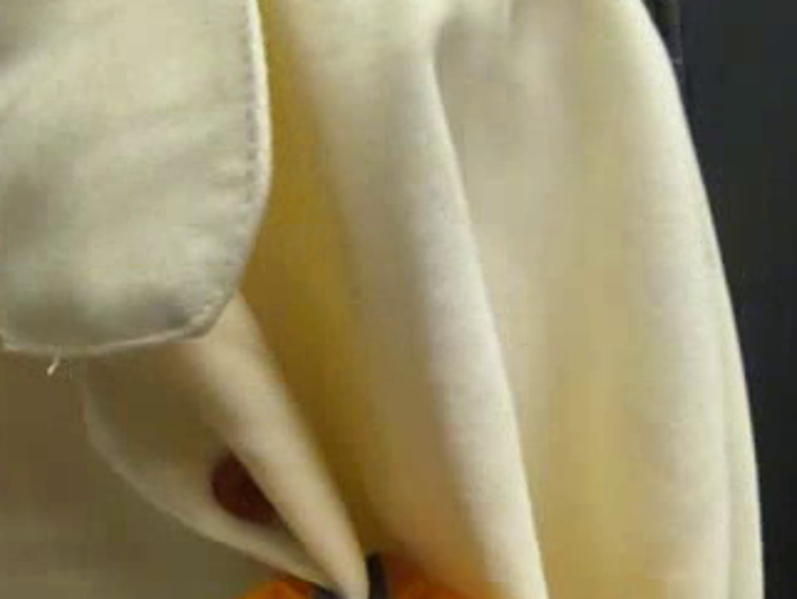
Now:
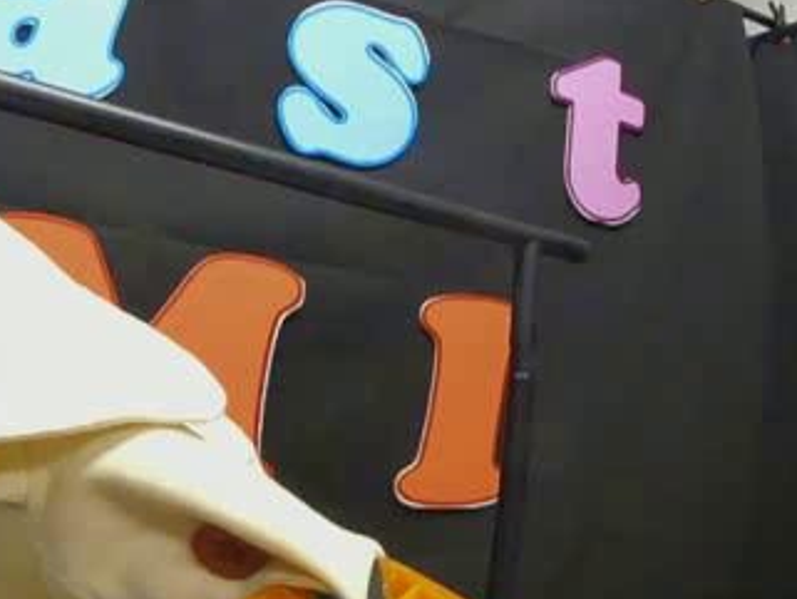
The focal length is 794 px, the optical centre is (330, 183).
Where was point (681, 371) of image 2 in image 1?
[748, 142]
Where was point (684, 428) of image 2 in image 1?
[755, 203]
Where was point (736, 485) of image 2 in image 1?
out of view
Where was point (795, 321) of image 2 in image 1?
out of view
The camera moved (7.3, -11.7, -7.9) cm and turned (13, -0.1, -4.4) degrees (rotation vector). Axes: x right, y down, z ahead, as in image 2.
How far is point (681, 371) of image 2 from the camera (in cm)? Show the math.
In image 1: (748, 142)
Lens distortion: too large to triangulate
Depth ~ 117.0 cm
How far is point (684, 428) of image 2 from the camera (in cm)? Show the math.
In image 1: (755, 203)
Lens distortion: too large to triangulate
Depth ~ 114.9 cm
